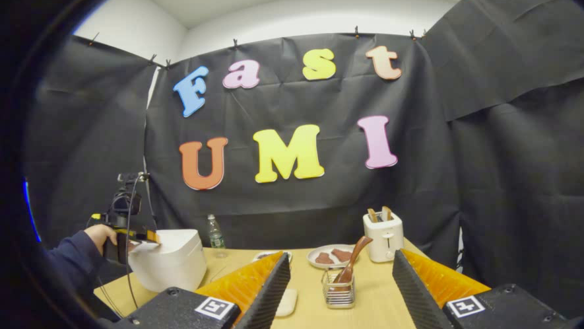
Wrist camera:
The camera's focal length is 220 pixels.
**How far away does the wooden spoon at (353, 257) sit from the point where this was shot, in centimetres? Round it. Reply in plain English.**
Maybe 47 cm.

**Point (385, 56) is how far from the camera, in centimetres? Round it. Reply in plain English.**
105 cm from the camera.

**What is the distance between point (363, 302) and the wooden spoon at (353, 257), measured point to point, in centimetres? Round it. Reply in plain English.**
That's roughly 15 cm.

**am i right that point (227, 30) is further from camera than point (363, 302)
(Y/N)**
Y

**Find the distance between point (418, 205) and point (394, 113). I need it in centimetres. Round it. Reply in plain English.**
I'd say 56 cm.

